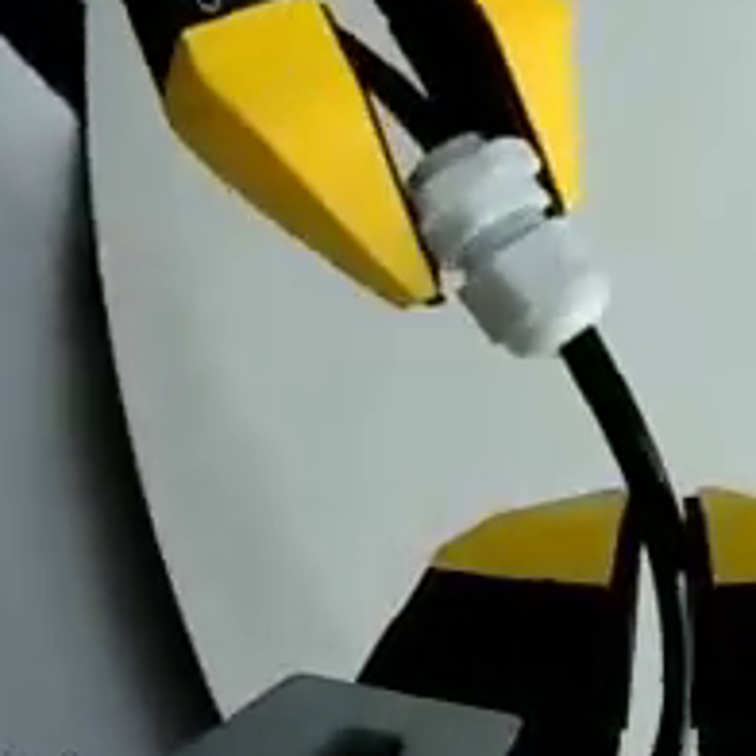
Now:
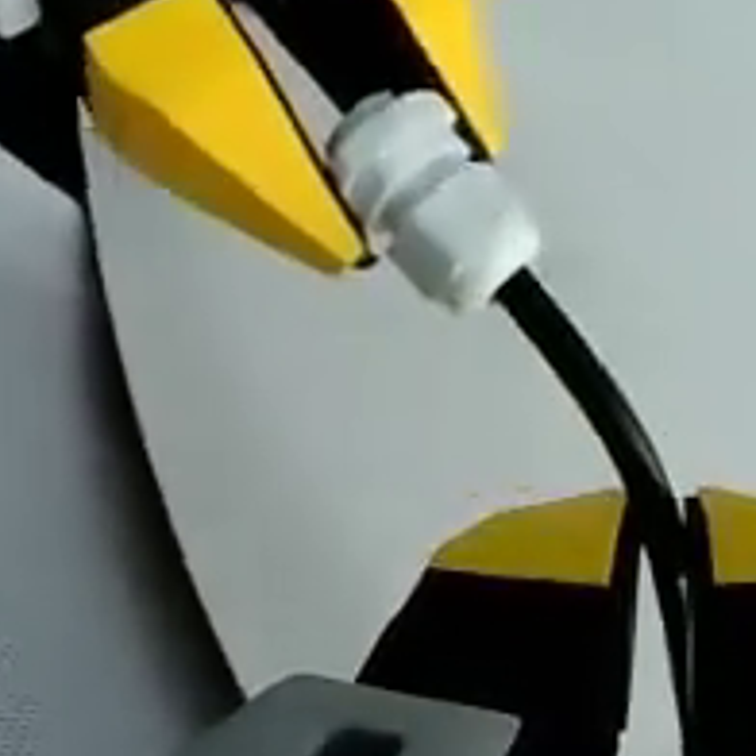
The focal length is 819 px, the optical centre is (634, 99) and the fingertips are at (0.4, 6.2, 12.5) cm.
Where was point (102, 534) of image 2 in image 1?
[66, 470]
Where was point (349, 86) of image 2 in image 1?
[439, 120]
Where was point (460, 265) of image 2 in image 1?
[530, 316]
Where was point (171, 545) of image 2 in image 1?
[133, 486]
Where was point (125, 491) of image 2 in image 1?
[92, 424]
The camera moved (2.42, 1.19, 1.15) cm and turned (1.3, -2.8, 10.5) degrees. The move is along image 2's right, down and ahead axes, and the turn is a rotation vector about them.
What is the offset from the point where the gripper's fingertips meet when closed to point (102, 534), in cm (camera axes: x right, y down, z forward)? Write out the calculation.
In image 1: (66, 470)
Lens distortion: too large to triangulate
Depth ≈ 22.1 cm
Right of the camera ≈ -19.5 cm
Down from the camera ≈ 15.9 cm
Offset = (right, down, depth) − fingertips = (-19.5, 15.9, 22.1) − (0.4, 6.2, 12.5) = (-19.9, 9.7, 9.6) cm
Between the fingers? no
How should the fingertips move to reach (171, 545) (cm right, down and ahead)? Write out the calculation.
In image 1: (133, 486)
Lens distortion: too large to triangulate
Depth ≈ 23.3 cm
Right of the camera ≈ -17.0 cm
Down from the camera ≈ 16.4 cm
Offset = (right, down, depth) − fingertips = (-17.0, 16.4, 23.3) − (0.4, 6.2, 12.5) = (-17.4, 10.2, 10.8) cm
Between the fingers? no
